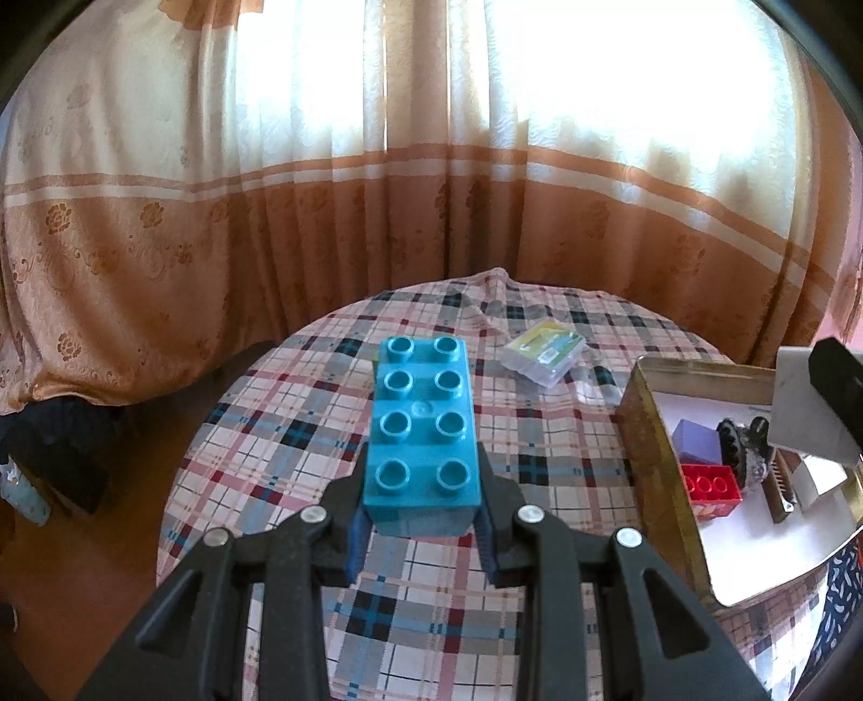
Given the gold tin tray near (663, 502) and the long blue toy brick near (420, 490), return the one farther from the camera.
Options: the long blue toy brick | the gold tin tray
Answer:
the gold tin tray
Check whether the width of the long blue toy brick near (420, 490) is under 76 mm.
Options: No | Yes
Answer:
Yes
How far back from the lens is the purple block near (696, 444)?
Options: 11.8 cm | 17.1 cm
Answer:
17.1 cm
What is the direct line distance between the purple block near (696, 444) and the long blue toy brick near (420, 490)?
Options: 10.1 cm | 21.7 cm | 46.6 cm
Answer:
21.7 cm
